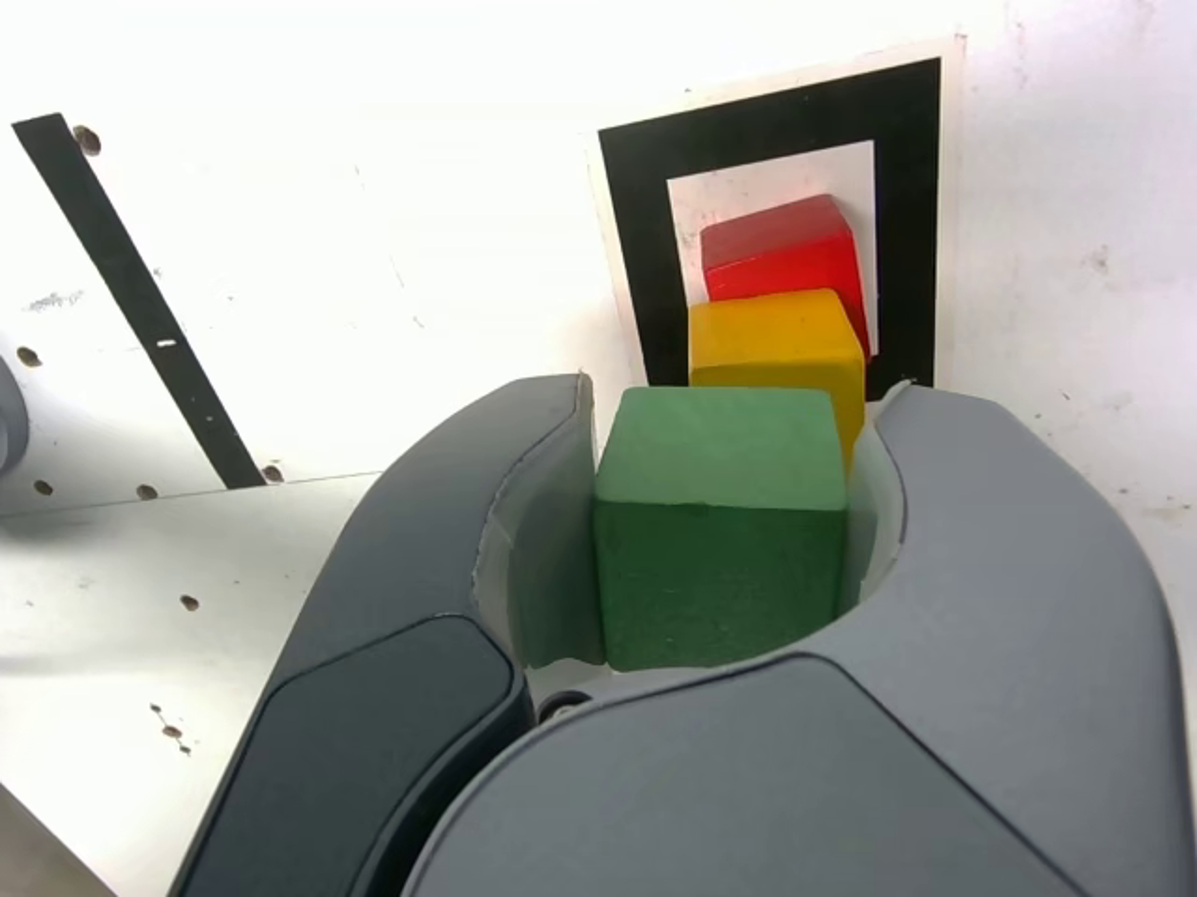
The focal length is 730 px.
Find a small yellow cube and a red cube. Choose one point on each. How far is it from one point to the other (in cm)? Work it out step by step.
Small yellow cube: at (788, 337), depth ≈ 17.7 cm
Red cube: at (788, 247), depth ≈ 19.6 cm
Difference across the image ≈ 2.7 cm
Depth difference = 19.6 - 17.7 = 1.9 cm
Distance = sqrt(difference across the image^2 + depth difference^2) = sqrt(2.7^2 + 1.9^2) = 3.3 cm
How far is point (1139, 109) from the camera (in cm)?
20.1
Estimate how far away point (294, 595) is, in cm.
34.6
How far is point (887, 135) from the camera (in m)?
0.212
